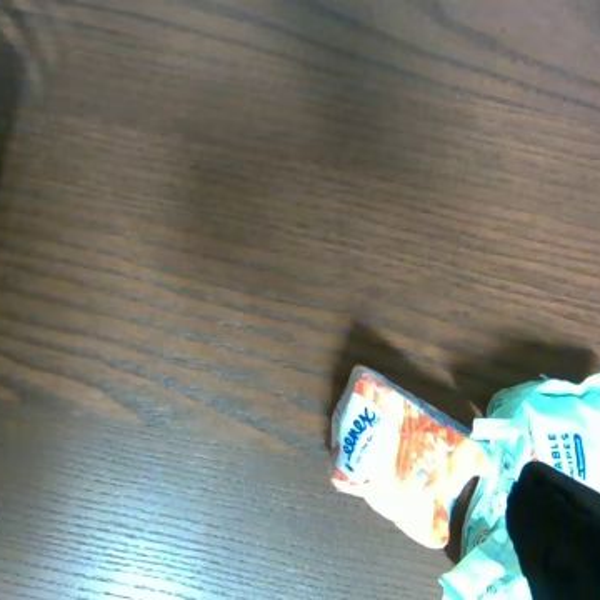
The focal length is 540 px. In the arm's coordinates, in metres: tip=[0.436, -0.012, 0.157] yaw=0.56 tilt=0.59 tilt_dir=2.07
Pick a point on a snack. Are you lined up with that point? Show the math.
Snack: at (407, 455)
Spot straight below the gripper: (232, 418)
Offset right in the picture ~ 0.069 m
Offset up in the picture ~ -0.012 m
Picture right, in the arm's axes = (cos(yaw), sin(yaw)) = (cos(0.56), sin(0.56)) = (0.847, 0.531)
Picture up, in the arm's axes = (-sin(yaw), cos(yaw)) = (-0.531, 0.847)
Move = offset right * picture right + offset up * picture up = 0.069 * (0.847, 0.531) + (-0.012) * (-0.531, 0.847) = (0.065, 0.026) m
Goal = tip + move = (0.436, -0.012) + (0.065, 0.026) = (0.501, 0.014) m
Distance to move = sqrt(0.065**2 + 0.026**2) = 0.070 m
Lined up (within 0.02 m)? 0.070 >= 0.02, so no
